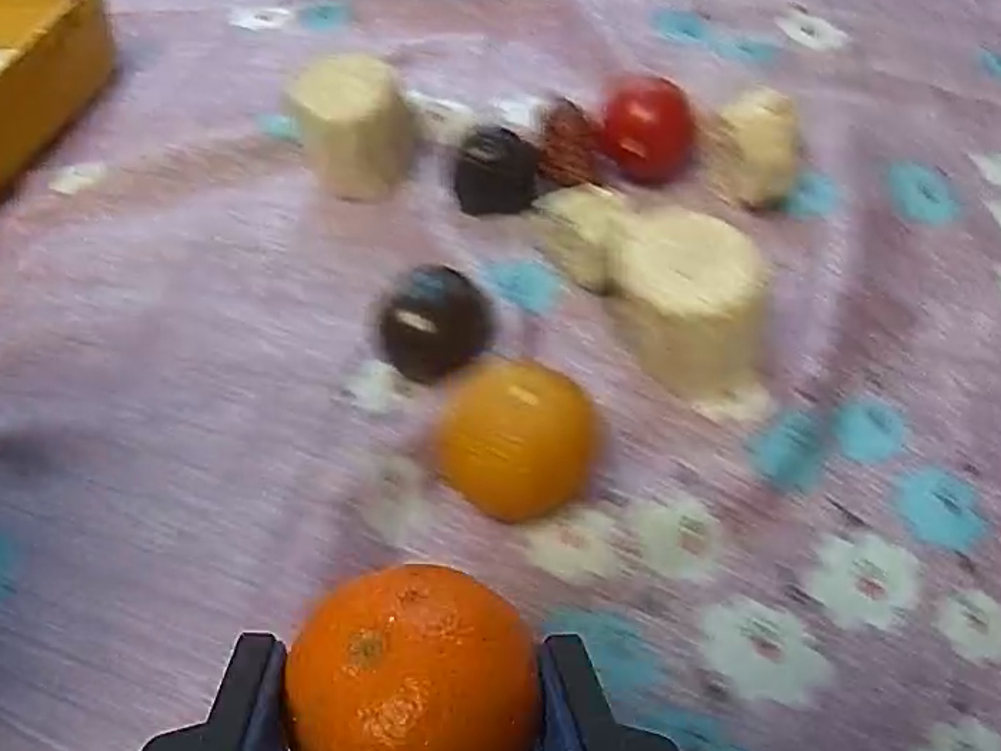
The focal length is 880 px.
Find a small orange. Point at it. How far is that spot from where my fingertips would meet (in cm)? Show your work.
Where the fingertips would meet: at (405, 674), depth ≈ 12.9 cm
Small orange: at (409, 674), depth ≈ 10.1 cm
Ahead = object depth − fingertip depth = 10.1 − 12.9 = -2.8 cm
Right of the fingertips ≈ 0.0 cm
Down from the fingertips ≈ -0.8 cm
Distance = √(ahead² + right² + down²) = √((-2.8)² + 0.0² + (-0.8)²) = 2.9 cm
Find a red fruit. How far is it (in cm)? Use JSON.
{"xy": [647, 113], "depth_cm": 22.1}
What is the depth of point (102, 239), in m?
0.26
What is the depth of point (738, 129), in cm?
21.1
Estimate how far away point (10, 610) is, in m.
0.18
